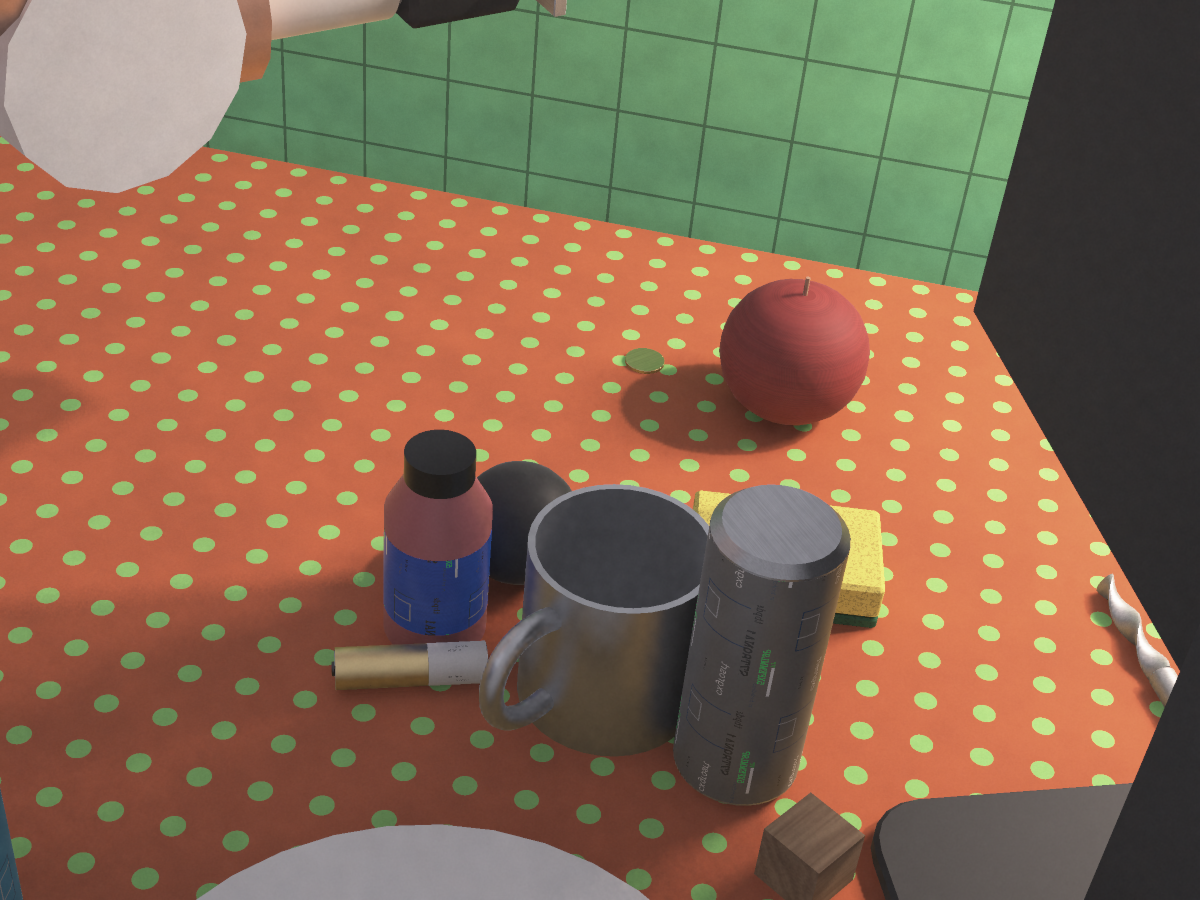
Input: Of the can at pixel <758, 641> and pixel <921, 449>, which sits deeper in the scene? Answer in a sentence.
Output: Pixel <921, 449> is farther.
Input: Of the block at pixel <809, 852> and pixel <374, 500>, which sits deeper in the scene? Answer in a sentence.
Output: Pixel <374, 500> is farther.
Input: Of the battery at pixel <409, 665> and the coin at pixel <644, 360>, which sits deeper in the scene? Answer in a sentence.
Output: The coin is farther.
